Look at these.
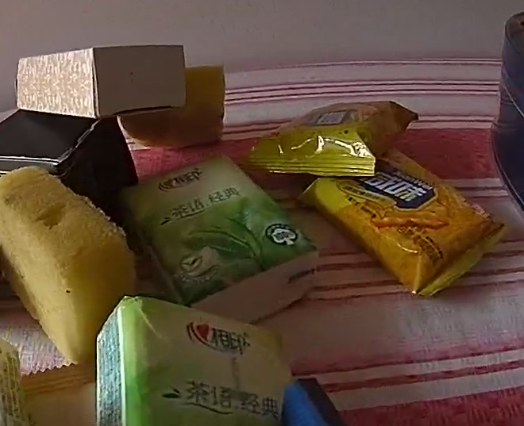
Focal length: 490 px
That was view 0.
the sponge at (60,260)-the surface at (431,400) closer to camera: sponge at (60,260)
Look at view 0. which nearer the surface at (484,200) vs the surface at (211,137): surface at (484,200)
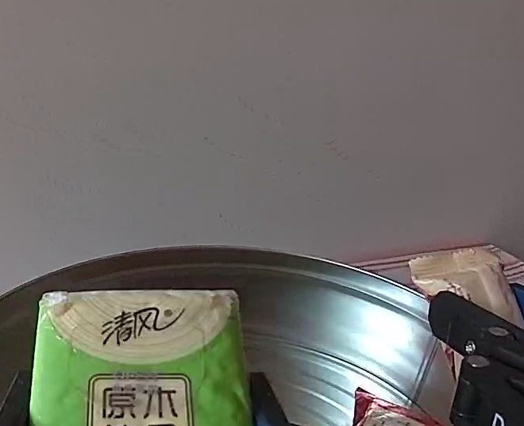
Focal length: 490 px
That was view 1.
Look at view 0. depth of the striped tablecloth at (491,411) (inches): 5.7
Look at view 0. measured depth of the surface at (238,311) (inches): 6.6
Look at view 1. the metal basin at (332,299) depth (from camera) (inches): 11.0
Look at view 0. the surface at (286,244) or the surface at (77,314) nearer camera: surface at (77,314)
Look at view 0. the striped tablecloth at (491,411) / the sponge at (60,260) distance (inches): 5.8
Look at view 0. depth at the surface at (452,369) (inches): 6.2
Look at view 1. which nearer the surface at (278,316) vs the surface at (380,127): surface at (278,316)
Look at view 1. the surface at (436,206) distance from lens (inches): 18.9
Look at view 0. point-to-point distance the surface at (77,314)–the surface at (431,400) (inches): 4.6
